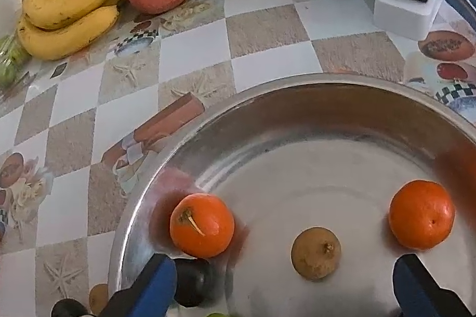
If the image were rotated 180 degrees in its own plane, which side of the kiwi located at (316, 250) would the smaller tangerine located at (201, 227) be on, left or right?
right
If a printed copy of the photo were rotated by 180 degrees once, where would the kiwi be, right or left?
left
